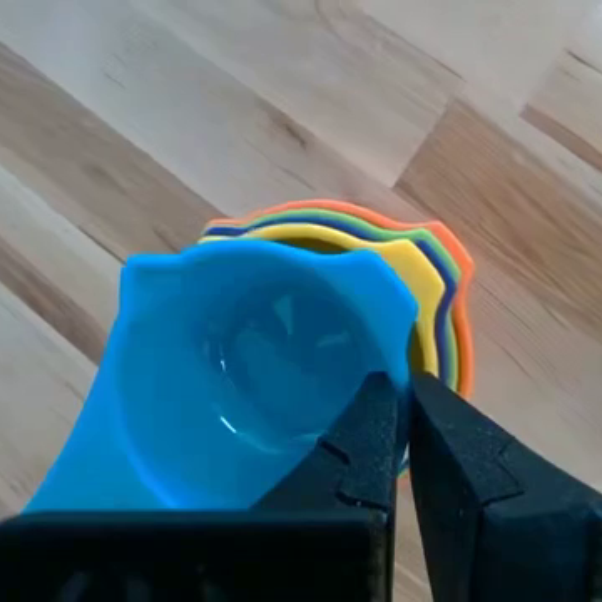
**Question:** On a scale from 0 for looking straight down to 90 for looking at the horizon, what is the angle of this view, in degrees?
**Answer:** 21

